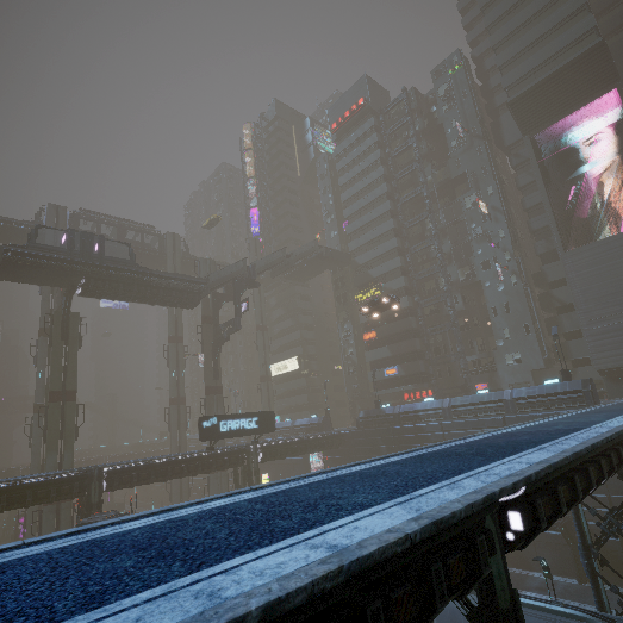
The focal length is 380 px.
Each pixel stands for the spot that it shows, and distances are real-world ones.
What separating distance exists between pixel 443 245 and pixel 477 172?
10.0 metres

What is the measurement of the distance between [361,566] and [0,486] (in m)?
30.9

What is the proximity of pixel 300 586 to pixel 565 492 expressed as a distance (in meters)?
9.17

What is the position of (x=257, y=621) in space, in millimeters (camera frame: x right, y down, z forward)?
(-347, 2029, 2430)

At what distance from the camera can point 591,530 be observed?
26542 millimetres

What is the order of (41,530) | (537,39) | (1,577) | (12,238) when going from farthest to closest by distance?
(12,238), (537,39), (41,530), (1,577)

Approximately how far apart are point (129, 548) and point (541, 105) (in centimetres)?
5271

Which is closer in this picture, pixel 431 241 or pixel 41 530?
pixel 41 530

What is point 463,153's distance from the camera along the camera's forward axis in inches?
2029

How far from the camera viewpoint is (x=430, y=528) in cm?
379

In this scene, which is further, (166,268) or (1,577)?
(166,268)

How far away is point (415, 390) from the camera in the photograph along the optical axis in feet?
174

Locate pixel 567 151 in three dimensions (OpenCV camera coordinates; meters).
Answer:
(37.00, -22.89, 55.08)

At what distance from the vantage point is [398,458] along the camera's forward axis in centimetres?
994

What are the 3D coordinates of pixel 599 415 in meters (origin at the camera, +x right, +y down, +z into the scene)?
(12.84, 4.64, 16.56)

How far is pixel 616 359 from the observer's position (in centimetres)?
3539

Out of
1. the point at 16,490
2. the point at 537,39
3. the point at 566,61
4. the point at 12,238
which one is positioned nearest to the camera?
the point at 16,490

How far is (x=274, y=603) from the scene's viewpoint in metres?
2.54

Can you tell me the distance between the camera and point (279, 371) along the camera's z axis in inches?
2956

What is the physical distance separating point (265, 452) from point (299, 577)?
37280mm

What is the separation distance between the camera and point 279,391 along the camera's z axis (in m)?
75.0

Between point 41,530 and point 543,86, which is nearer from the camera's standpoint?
point 41,530

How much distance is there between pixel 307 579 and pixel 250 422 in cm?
3355
